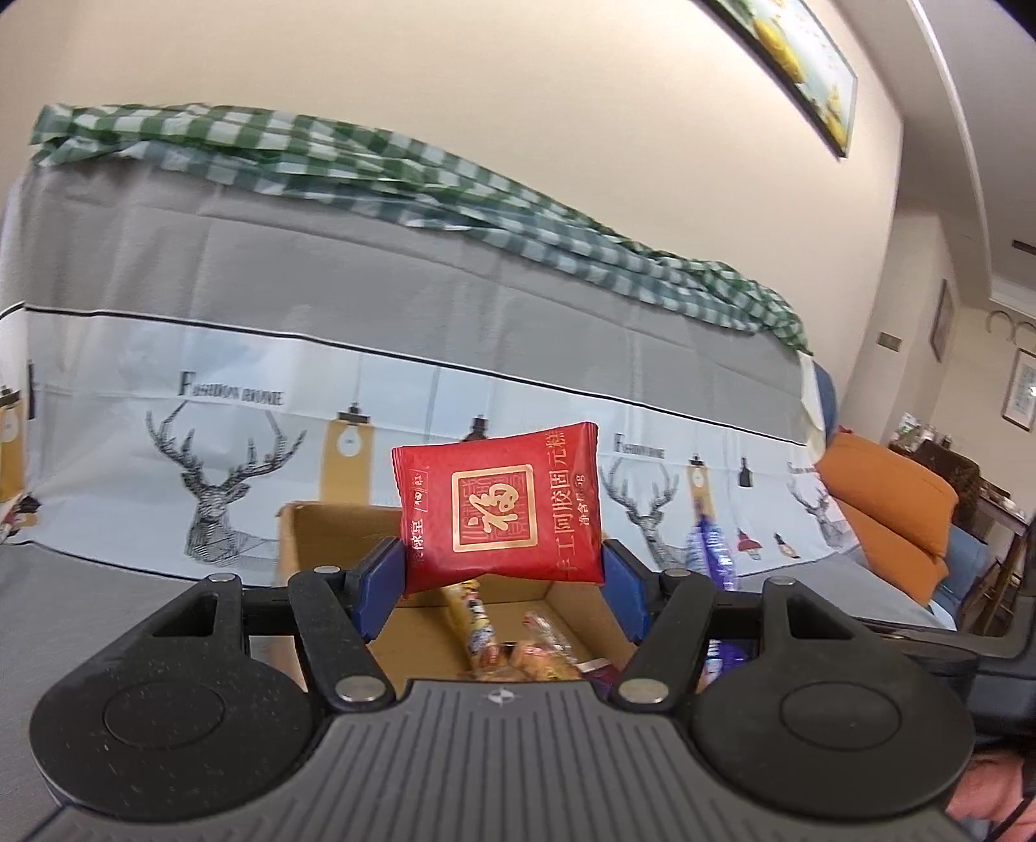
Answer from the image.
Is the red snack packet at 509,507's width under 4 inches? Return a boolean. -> True
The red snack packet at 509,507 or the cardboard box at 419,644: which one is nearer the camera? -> The red snack packet
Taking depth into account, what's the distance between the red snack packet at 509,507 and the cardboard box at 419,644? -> 27.6 centimeters
